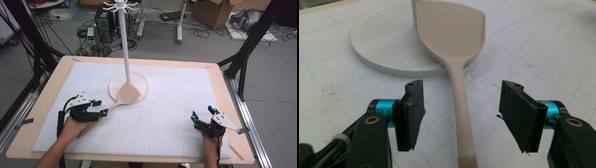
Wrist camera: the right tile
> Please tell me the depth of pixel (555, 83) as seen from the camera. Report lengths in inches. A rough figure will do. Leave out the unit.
8
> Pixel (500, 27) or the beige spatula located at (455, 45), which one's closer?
beige spatula located at (455, 45)
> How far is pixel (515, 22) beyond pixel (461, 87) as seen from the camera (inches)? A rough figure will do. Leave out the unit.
6
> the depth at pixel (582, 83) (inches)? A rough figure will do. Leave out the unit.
8
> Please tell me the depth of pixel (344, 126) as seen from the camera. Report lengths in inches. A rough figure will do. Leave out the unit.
6
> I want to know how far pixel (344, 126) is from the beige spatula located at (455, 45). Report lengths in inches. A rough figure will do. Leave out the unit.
6
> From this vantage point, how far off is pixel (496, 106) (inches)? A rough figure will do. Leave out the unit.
7
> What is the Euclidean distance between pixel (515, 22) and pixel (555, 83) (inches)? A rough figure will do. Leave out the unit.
6
